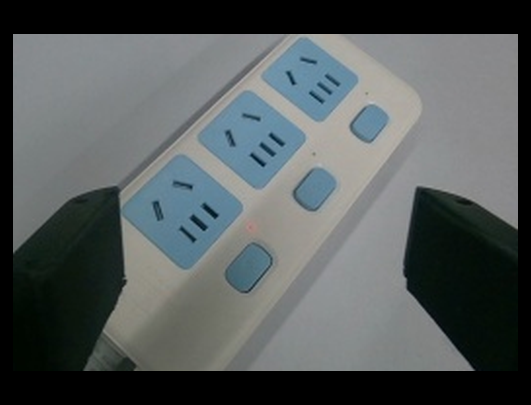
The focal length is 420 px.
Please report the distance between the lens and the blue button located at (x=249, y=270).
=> About 156 mm.
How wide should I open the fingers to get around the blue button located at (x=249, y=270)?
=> About 11 mm.
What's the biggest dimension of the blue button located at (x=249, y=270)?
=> About 19 mm.
